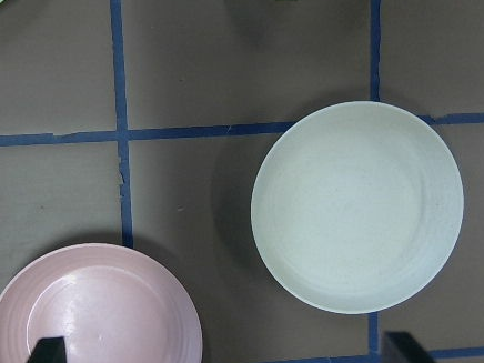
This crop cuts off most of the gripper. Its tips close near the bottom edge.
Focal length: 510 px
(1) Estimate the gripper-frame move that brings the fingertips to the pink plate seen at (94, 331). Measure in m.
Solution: Move 0.098 metres to the left, 0.148 metres down and 0.337 metres forward.
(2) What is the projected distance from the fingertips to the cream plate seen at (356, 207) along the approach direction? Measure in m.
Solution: 0.344 metres in the pointing direction.
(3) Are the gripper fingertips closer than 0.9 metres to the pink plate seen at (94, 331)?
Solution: Yes
